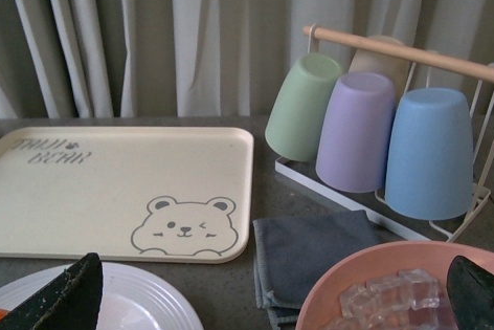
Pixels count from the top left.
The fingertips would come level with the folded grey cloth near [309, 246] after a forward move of 24.5 cm.
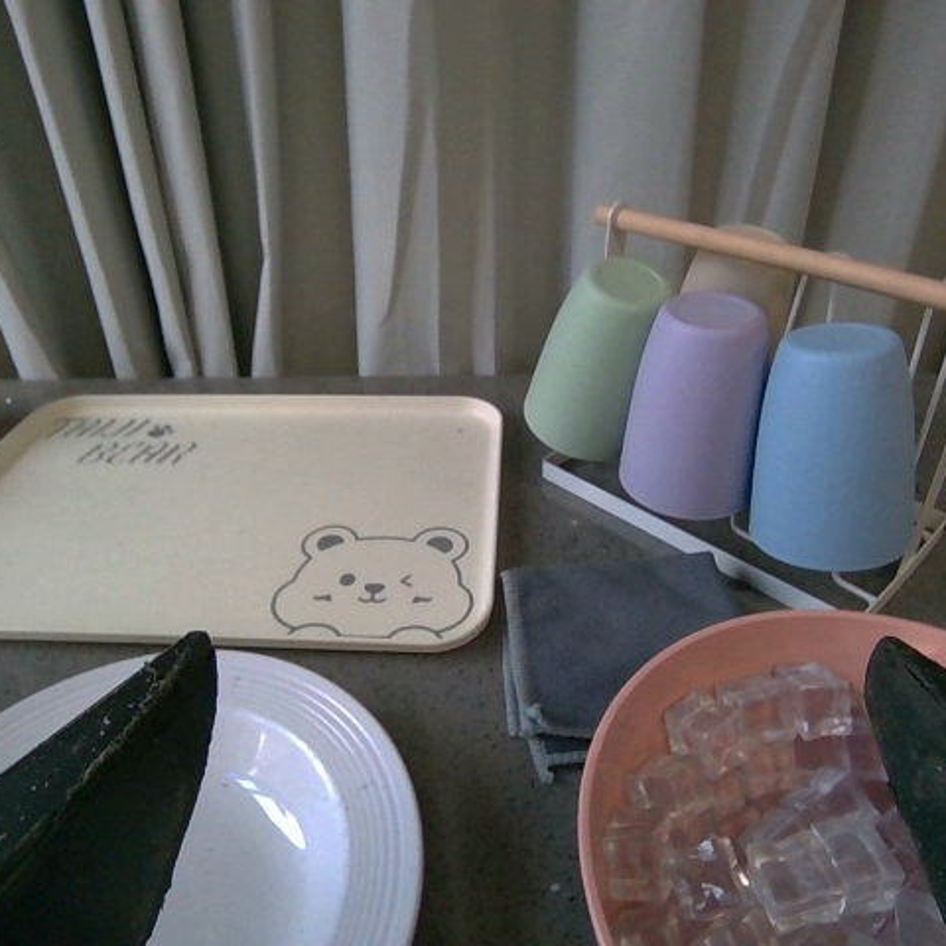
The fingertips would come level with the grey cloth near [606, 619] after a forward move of 24.6 cm.
